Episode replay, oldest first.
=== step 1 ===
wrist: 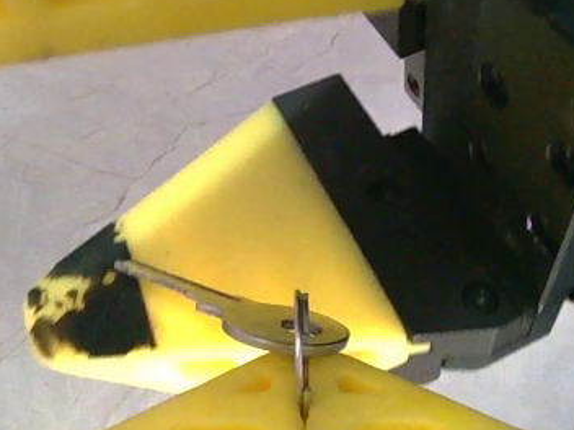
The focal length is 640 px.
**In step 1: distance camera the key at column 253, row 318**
9.7cm.

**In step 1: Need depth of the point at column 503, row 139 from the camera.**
8.6cm.

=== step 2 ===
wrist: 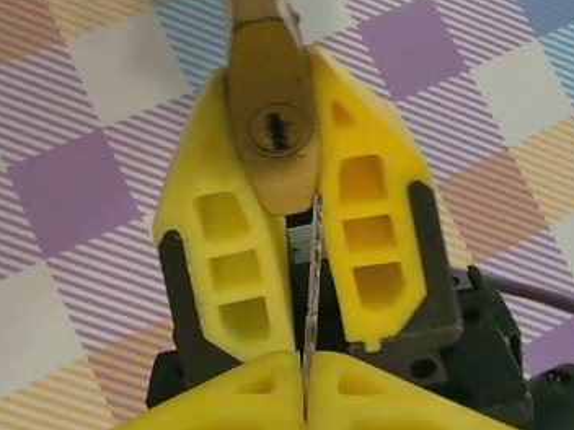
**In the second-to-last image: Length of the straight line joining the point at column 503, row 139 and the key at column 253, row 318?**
Estimated: 4.4cm.

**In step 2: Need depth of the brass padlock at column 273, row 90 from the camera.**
I'd estimate 12.3cm.

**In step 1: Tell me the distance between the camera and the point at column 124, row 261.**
Approximately 11.3cm.

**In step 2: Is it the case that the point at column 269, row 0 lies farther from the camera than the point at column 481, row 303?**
Nope

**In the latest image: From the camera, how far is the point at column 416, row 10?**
Somewhere near 63.1cm.

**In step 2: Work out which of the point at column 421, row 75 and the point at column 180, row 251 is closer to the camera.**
The point at column 180, row 251, by the look of it.

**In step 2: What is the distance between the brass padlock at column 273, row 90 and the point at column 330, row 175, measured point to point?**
My estimate is 2.5cm.

